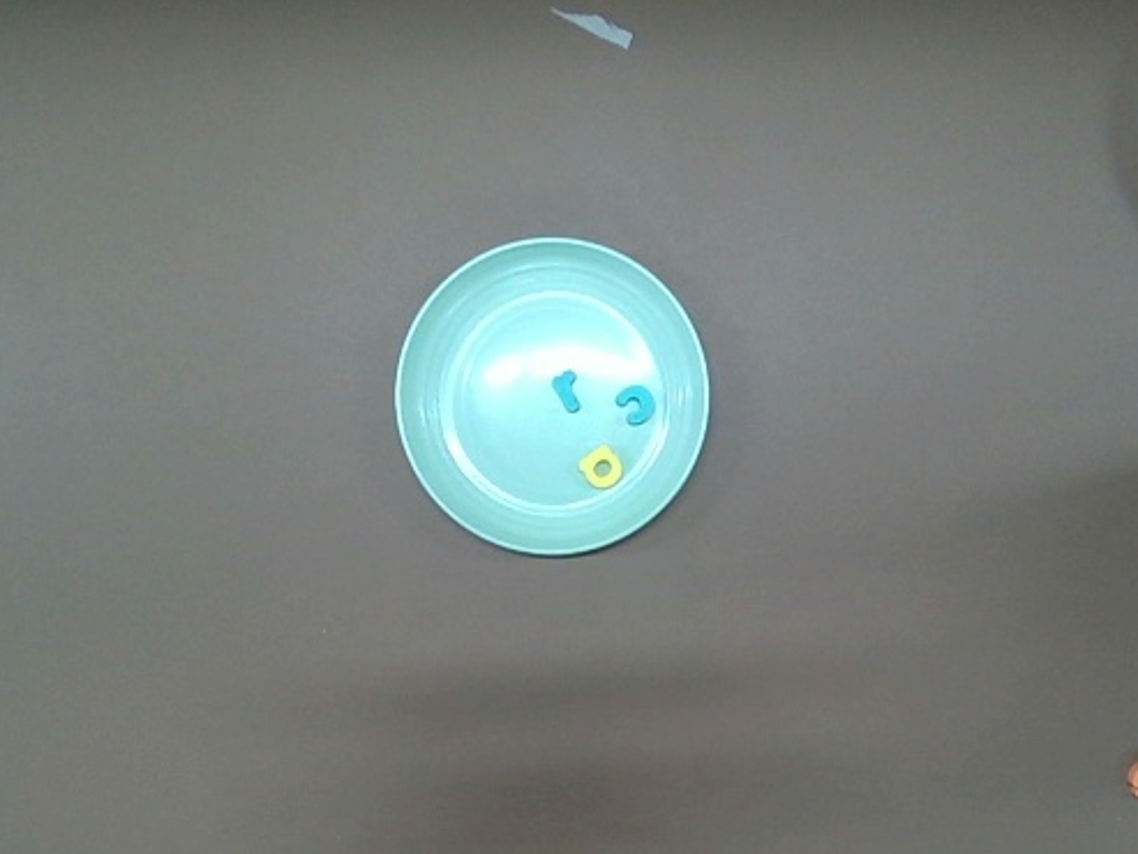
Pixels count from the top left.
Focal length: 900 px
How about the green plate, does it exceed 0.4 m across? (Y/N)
N

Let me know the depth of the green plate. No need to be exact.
0.58 m from the camera.

